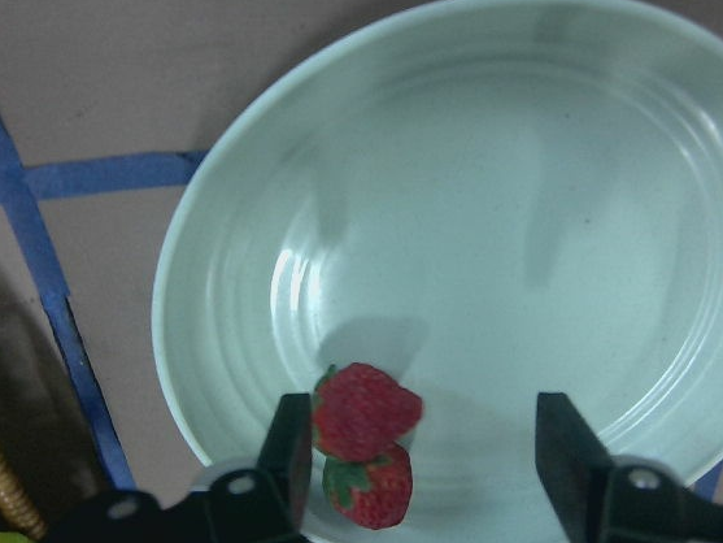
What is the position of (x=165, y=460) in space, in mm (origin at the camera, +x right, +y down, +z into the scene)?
(-74, 71, 231)

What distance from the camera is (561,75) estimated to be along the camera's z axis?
155 millimetres

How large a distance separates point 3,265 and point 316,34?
0.388 feet

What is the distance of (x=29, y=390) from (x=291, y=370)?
9.2 centimetres

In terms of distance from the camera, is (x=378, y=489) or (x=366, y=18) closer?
(x=366, y=18)

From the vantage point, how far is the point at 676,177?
17.3cm

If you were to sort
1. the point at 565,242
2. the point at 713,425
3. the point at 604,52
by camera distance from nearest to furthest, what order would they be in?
the point at 604,52
the point at 565,242
the point at 713,425

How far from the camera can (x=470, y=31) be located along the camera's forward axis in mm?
141

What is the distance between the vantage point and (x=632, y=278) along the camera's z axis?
0.19m

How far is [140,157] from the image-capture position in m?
0.17

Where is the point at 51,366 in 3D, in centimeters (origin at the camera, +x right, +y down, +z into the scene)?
(-10.4, 3.2, 20.7)

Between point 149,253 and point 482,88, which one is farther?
point 149,253

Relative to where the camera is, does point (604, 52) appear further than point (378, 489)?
No

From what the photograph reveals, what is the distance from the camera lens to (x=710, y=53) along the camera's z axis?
0.14 meters

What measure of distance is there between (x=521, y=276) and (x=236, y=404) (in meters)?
0.10

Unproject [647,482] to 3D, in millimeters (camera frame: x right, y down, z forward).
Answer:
(49, 36, 103)

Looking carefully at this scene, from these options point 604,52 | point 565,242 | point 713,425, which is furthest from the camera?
point 713,425

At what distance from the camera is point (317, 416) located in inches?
7.83

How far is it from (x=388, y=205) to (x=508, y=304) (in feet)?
0.17

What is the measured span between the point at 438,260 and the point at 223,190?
6.8 cm

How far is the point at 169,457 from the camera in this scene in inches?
9.07

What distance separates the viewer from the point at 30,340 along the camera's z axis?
0.20 meters

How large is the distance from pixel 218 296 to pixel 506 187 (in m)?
0.09
